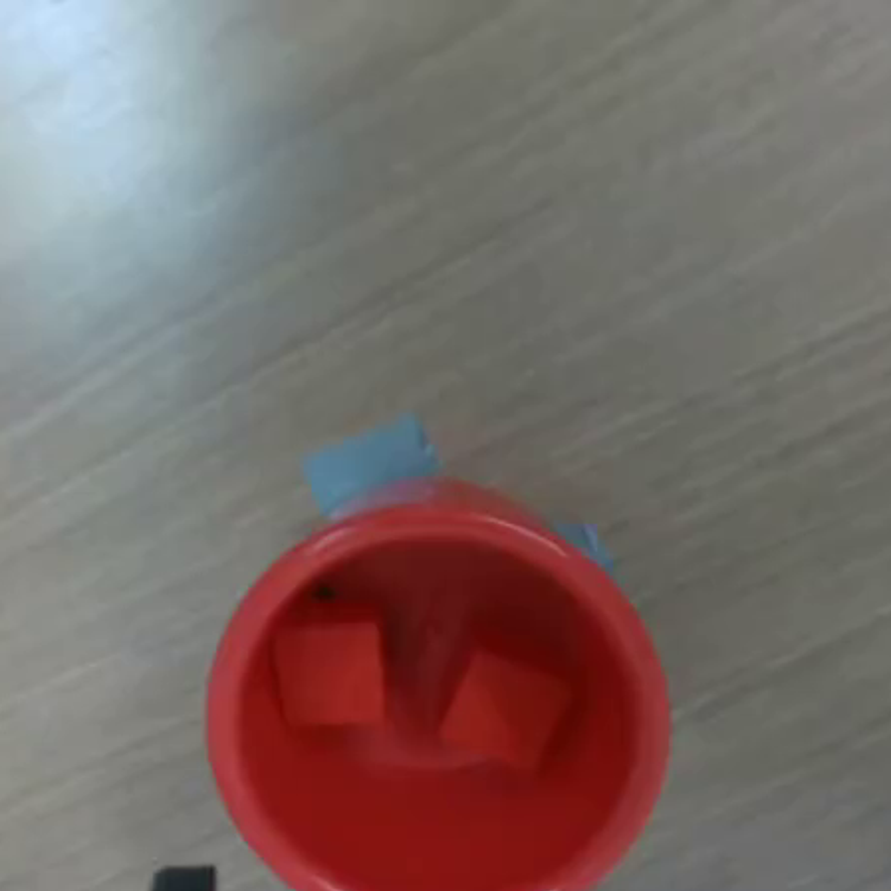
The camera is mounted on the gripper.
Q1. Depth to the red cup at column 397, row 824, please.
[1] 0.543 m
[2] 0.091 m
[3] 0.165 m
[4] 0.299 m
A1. [4]

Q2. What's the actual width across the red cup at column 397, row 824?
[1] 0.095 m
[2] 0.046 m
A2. [1]

